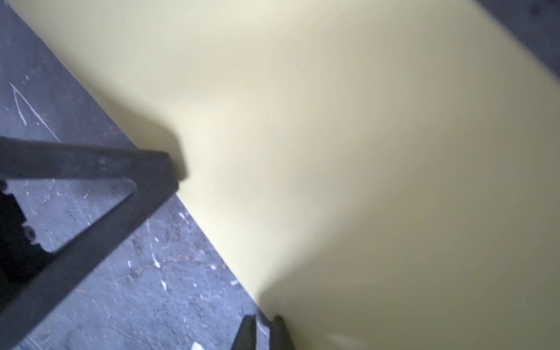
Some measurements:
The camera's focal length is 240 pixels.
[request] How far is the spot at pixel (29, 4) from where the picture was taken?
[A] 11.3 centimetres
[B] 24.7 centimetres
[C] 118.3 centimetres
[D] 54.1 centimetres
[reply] [A]
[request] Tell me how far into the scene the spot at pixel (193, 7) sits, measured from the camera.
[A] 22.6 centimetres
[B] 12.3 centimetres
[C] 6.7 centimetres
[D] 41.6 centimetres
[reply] [C]
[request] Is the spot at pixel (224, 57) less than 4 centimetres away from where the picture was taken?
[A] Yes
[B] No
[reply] [B]
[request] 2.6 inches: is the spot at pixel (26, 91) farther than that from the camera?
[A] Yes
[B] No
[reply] [A]
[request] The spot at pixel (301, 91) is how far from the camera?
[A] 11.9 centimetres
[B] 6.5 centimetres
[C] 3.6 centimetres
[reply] [B]
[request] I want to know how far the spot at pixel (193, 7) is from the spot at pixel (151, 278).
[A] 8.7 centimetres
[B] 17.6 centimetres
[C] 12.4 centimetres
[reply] [C]
